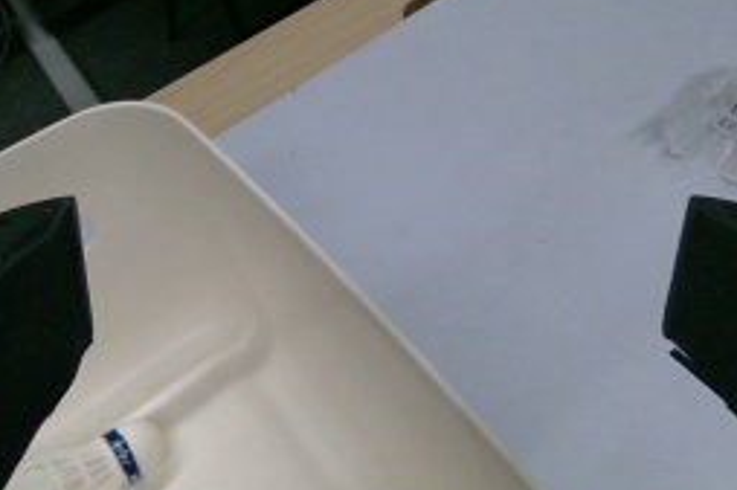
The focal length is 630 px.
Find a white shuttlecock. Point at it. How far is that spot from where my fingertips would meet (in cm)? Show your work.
Where the fingertips would meet: at (390, 256), depth ≈ 11.2 cm
White shuttlecock: at (729, 120), depth ≈ 36.7 cm
Ahead = object depth − fingertip depth = 36.7 − 11.2 = 25.5 cm
Right of the fingertips ≈ 22.4 cm
Down from the fingertips ≈ -6.5 cm
Straight-line distance = √(ahead² + right² + down²) = √(25.5² + 22.4² + (-6.5)²) = 34.6 cm
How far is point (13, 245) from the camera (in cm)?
7.7
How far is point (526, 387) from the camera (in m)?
0.294
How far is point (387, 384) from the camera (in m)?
0.193
